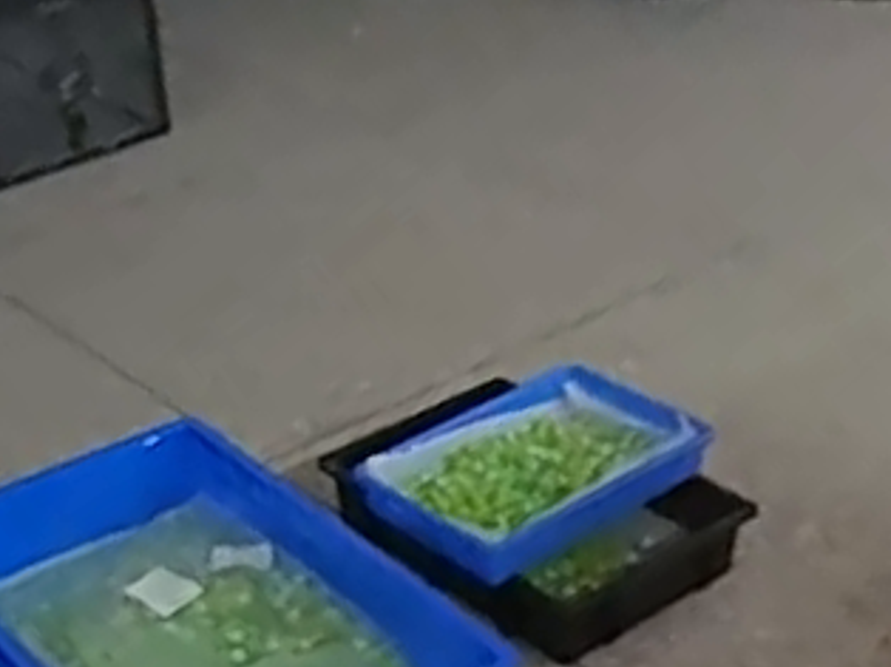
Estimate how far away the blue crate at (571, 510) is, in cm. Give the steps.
Opposite edges: (355, 483), (711, 432)
Actual size ≈ 42.6 cm
Apparent size = √((711 − 355)² + (483 − 432)²) = 360 px
Focal length ≈ 1660 px
Distance from the camera = focal length × actual size / apparent size = 1660 × 42.6 / 360 = 196.4 cm
